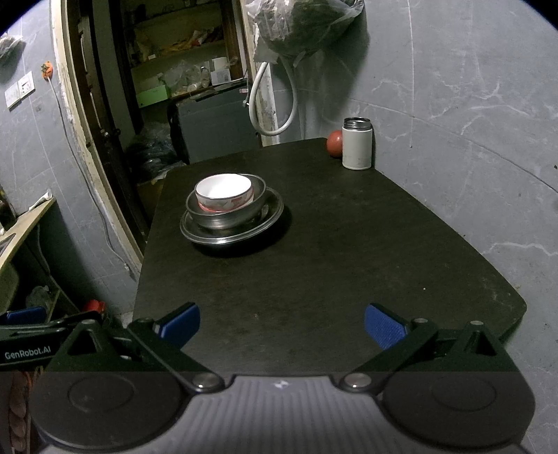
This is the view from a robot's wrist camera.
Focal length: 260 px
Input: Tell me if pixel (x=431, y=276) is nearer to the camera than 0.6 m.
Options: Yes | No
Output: Yes
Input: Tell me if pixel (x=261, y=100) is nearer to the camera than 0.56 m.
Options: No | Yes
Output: No
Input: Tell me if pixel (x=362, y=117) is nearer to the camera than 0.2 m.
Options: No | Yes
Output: No
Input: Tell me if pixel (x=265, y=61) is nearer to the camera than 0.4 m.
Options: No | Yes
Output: No
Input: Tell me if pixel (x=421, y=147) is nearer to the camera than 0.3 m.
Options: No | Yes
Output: No
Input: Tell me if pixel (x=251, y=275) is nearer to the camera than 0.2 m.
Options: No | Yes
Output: No
